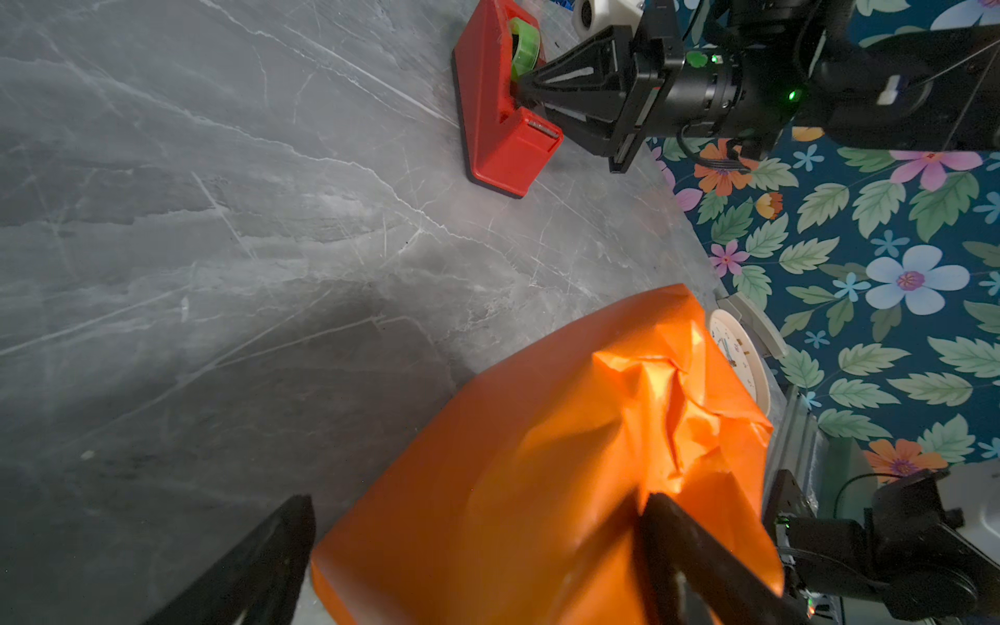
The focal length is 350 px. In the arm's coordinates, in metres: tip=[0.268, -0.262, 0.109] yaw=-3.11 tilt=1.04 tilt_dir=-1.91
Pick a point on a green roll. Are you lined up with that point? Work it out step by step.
Green roll: at (525, 33)
Where the gripper would land if it went straight down: (477, 519)
Gap right in the picture: about 0.062 m
Gap up in the picture: about 0.327 m
Picture right, in the arm's axes = (cos(yaw), sin(yaw)) = (cos(-3.11), sin(-3.11)) = (-1.000, -0.032)
Picture up, in the arm's axes = (-sin(yaw), cos(yaw)) = (0.032, -1.000)
Move = gap right * picture right + gap up * picture up = 0.062 * (-1.000, -0.032) + 0.327 * (0.032, -1.000) = (-0.052, -0.329) m
Goal = tip + move = (0.268, -0.262) + (-0.052, -0.329) = (0.216, -0.591) m
Length of the move = sqrt((-0.052)^2 + (-0.329)^2) = 0.333 m
Lined up (within 0.02 m)? 0.333 >= 0.02, so no
